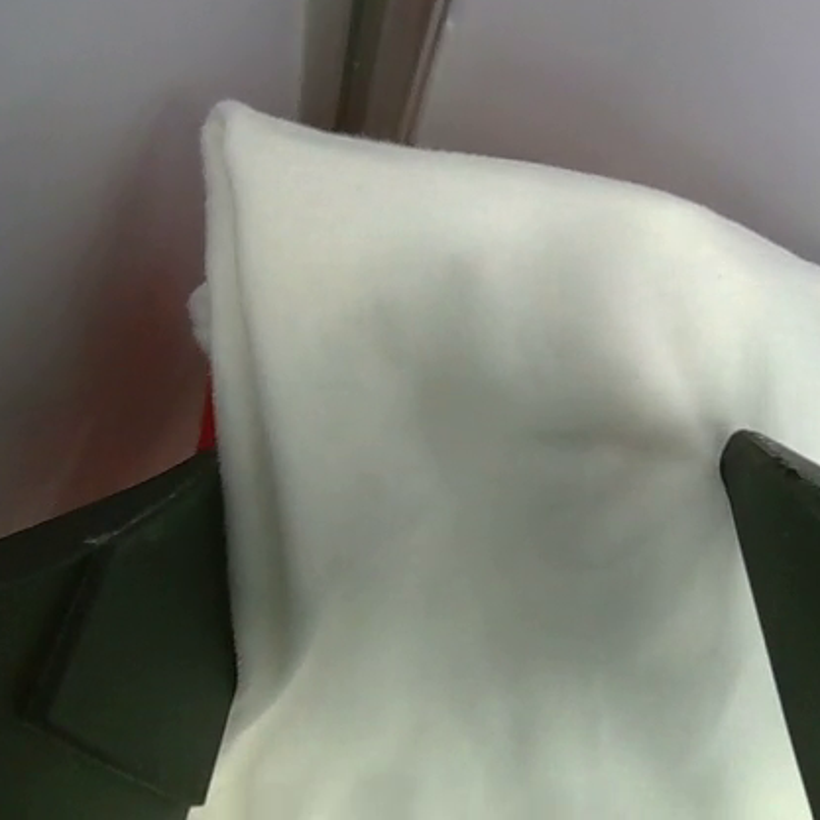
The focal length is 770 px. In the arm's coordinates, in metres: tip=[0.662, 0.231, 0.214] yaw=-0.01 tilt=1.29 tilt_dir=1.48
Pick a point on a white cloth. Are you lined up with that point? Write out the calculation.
White cloth: pixel (488, 368)
Where the gripper would land, going straight down: (506, 454)
Error right in the image ≈ -0.007 m
Error up in the image ≈ 0.011 m
Image right, in the arm's axes = (cos(yaw), sin(yaw)) = (cos(-0.01), sin(-0.01)) = (1.000, -0.010)
Image up, in the arm's axes = (-sin(yaw), cos(yaw)) = (0.010, 1.000)
Move = error right × image right + error up × image up = -0.007 × (1.000, -0.010) + 0.011 × (0.010, 1.000) = (-0.007, 0.011) m
New position = tip + move = (0.662, 0.231) + (-0.007, 0.011) = (0.655, 0.242) m
Length of the move = √((-0.007)² + 0.011²) = 0.013 m
Lined up (within 0.02 m)? 0.013 < 0.02, so yes
